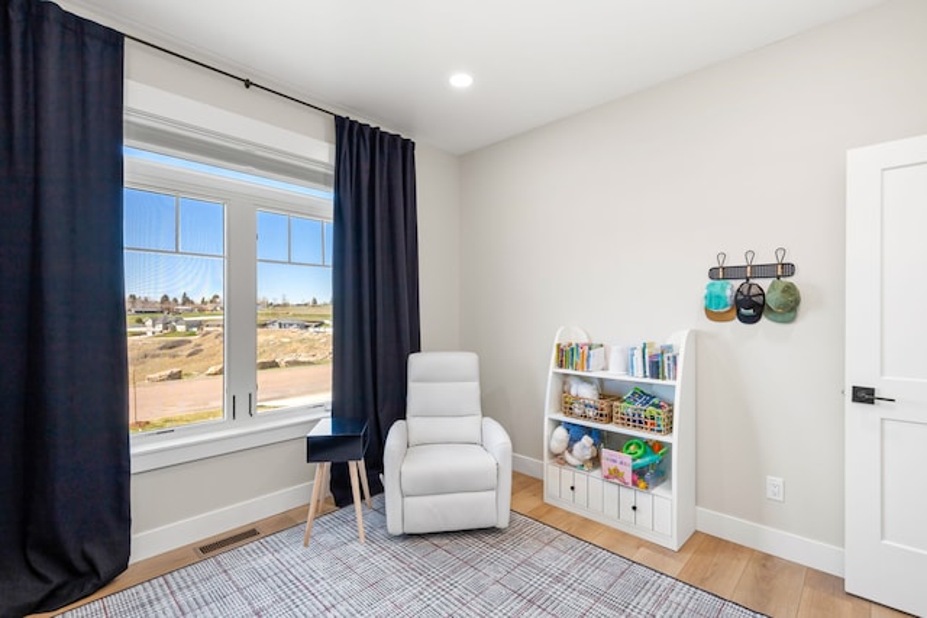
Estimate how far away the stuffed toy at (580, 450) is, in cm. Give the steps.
Endpoints: (585, 434), (585, 469)
True span ≈ 21.7 cm
Apparent span = 469 - 434 = 35 px
Focal length ≈ 440 px
Depth = focal length * true span / apparent span = 440 * 21.7 / 35 = 272.8 cm
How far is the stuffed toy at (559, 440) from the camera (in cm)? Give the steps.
Endpoints: (562, 425), (556, 455)
True span ≈ 19.6 cm
Apparent span = sqrt((562 - 556)^2 + (455 - 425)^2) = 31 px
Depth = focal length * true span / apparent span = 440 * 19.6 / 31 = 278.2 cm
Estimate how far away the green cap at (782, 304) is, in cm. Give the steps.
Endpoints: (782, 279), (782, 323)
True span ≈ 21.8 cm
Apparent span = 323 - 279 = 44 px
Depth = focal length * true span / apparent span = 440 * 21.8 / 44 = 218.0 cm
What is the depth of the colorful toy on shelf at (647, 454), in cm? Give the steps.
Endpoints: (622, 451), (667, 451)
True span ≈ 25.7 cm
Apparent span = 667 - 622 = 45 px
Depth = focal length * true span / apparent span = 440 * 25.7 / 45 = 251.3 cm
